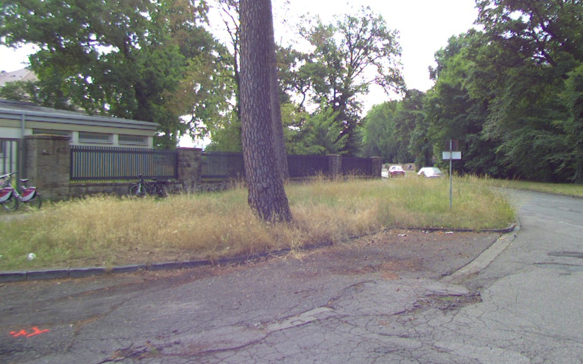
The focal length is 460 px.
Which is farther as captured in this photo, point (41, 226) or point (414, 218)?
point (414, 218)

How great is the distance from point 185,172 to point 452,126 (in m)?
37.9

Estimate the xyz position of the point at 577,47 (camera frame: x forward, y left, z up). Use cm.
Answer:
(3350, -2155, 975)

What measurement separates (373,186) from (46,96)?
5122 centimetres

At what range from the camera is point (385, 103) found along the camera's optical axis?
220 ft

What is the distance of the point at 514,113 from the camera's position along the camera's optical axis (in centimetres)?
3984

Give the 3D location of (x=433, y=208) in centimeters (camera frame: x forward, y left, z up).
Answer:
(1215, -376, -68)

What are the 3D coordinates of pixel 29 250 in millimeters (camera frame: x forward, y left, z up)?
(7402, 4065, -1017)

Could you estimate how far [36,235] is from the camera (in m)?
7.93

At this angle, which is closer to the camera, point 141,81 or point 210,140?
point 210,140

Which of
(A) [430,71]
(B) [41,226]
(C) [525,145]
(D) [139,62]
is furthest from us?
(A) [430,71]

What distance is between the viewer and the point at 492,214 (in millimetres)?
11887

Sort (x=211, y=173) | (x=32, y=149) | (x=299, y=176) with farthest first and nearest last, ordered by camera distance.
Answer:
1. (x=299, y=176)
2. (x=211, y=173)
3. (x=32, y=149)

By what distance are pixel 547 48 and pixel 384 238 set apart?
33.8 metres

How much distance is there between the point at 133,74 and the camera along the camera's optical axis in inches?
1159

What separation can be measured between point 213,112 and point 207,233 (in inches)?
691

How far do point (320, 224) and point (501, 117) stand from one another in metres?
36.4

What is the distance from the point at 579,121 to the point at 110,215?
30069 mm

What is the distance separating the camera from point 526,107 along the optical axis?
38901 mm

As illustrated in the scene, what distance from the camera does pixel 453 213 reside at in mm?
12007

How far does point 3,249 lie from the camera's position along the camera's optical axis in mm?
7348

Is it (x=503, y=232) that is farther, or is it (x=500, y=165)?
(x=500, y=165)

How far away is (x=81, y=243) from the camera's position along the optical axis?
25.5 feet
